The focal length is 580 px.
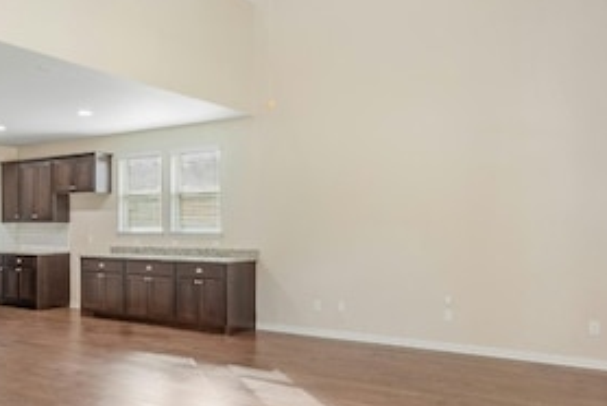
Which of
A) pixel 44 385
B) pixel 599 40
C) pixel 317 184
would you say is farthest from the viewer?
pixel 317 184

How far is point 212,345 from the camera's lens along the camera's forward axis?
19.9 ft

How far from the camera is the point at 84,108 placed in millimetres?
6354

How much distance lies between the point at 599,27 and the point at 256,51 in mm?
3593

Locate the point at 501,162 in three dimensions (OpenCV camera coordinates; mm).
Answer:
(1829, -361, 5763)

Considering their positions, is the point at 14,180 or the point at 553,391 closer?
the point at 553,391

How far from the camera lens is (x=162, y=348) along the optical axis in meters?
5.90

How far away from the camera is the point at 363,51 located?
6539 millimetres

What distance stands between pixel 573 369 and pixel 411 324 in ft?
4.99

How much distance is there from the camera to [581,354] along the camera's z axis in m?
5.37

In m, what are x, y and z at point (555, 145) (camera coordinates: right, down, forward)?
(2.23, -0.50, 5.53)

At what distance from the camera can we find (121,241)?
832cm

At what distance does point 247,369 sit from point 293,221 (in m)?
2.30

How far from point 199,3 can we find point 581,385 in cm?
499

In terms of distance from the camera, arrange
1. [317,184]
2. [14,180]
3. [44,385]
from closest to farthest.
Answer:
[44,385], [317,184], [14,180]

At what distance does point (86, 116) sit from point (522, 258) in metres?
5.05

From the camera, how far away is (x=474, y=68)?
5909 millimetres

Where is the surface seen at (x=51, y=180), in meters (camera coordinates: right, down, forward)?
(-3.92, -0.34, 8.69)

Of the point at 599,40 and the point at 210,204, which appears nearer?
the point at 599,40

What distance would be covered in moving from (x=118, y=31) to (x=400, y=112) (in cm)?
295

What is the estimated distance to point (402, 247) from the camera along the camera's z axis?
6.23m

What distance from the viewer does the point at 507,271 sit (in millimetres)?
5690

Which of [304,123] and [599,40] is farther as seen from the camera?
[304,123]
